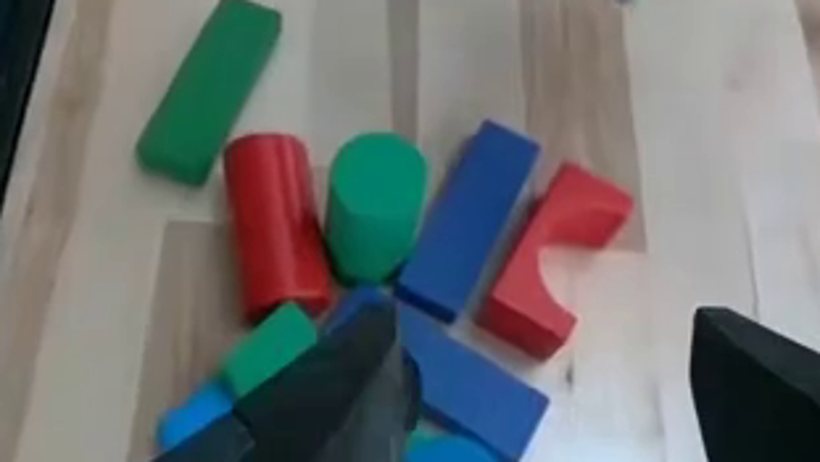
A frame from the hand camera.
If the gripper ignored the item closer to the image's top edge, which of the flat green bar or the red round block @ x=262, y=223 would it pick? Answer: The red round block.
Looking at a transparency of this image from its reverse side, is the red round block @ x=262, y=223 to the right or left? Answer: Right.
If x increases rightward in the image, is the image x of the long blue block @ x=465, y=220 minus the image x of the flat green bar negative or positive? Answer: Positive.
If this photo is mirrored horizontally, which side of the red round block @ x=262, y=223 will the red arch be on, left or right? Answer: Left.
